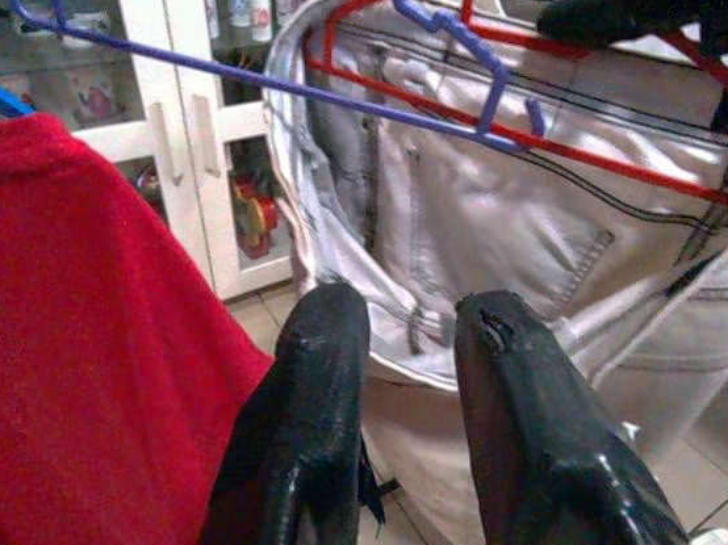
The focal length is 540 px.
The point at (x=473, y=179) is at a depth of 36.7 centimetres.
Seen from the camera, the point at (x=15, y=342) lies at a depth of 25.2 centimetres.
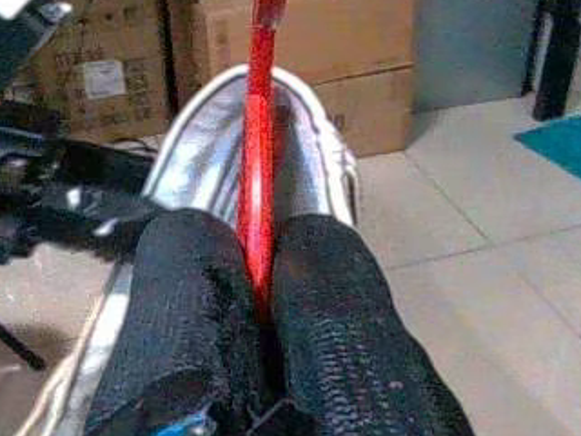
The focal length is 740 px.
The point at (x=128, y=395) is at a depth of 6.2 centimetres.
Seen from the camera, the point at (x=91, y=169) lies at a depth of 31.1 centimetres.
